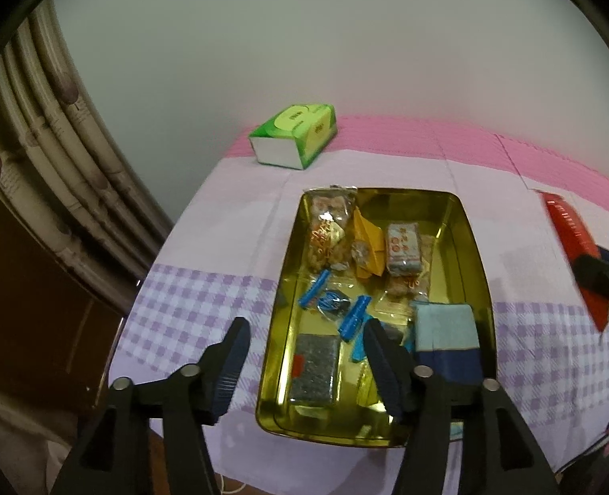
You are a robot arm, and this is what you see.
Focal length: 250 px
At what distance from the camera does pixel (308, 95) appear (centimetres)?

Depth: 44.5 centimetres.

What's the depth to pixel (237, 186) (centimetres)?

Maybe 38.1 centimetres.

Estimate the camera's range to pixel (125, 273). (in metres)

That's 0.764 metres.

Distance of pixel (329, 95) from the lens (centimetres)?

Roughly 43.6 centimetres from the viewpoint.

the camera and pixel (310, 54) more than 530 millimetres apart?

No

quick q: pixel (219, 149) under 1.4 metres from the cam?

Yes

